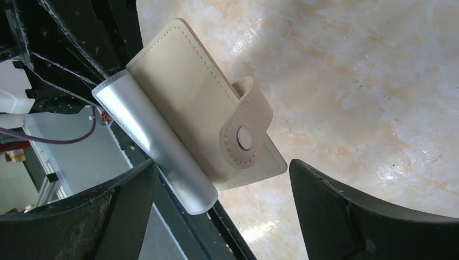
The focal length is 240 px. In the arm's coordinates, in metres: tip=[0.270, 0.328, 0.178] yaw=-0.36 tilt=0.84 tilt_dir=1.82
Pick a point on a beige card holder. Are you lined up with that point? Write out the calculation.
Beige card holder: at (215, 112)
Where the gripper would land, going straight down: (223, 163)
Gap right in the picture ≈ 0.005 m (as if seen from straight overhead; perspective puts the point's pixel left of the landing spot)
Gap up in the picture ≈ 0.035 m
Picture right, in the arm's axes = (cos(yaw), sin(yaw)) = (cos(-0.36), sin(-0.36)) = (0.936, -0.352)
Picture up, in the arm's axes = (-sin(yaw), cos(yaw)) = (0.352, 0.936)
Move = gap right × picture right + gap up × picture up = 0.005 × (0.936, -0.352) + 0.035 × (0.352, 0.936) = (0.017, 0.031) m
Goal = tip + move = (0.270, 0.328) + (0.017, 0.031) = (0.287, 0.359) m
Distance to move = √(0.017² + 0.031²) = 0.035 m
Lined up (within 0.02 m)? 0.035 ≥ 0.02, so no
